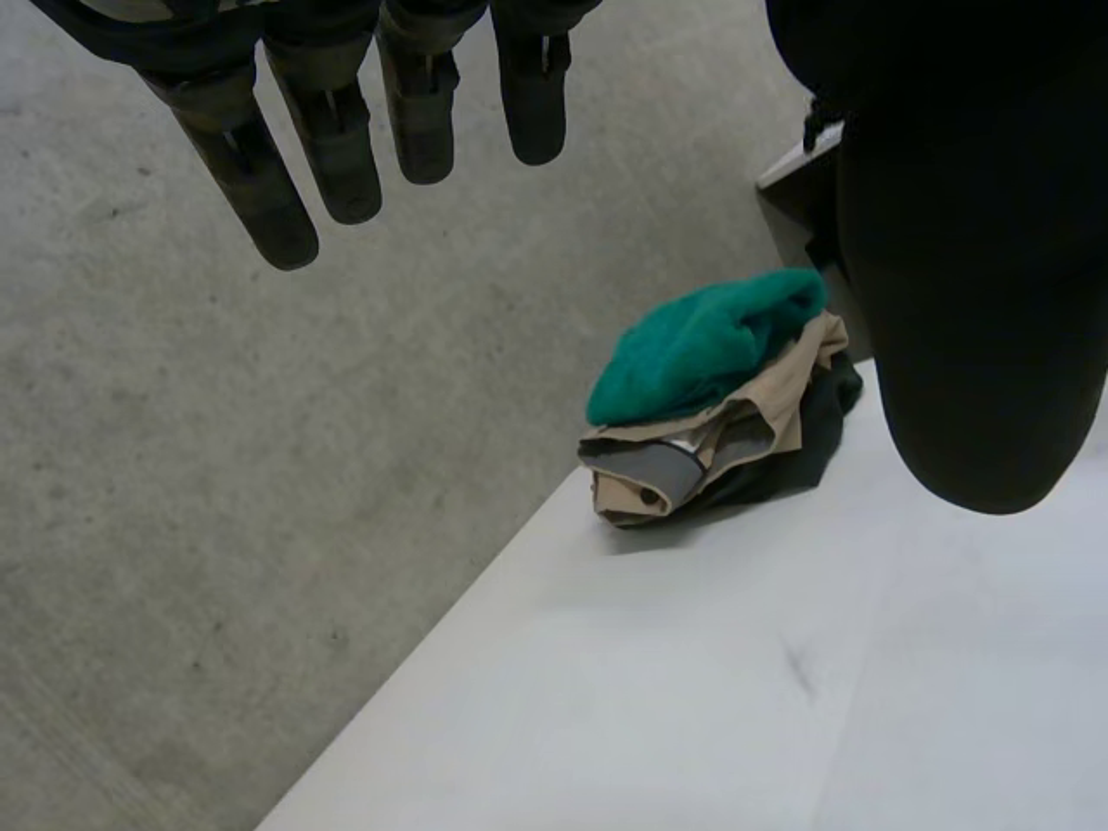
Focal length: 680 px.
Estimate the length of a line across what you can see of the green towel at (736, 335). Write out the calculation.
Physical span: about 22.8 cm
Edge pixels: (593, 392), (825, 300)
Span in the image = sqrt((825 - 593)^2 + (392 - 300)^2) = 250 px
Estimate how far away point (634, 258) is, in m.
1.252
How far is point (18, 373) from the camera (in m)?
0.605
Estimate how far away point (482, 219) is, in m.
1.027
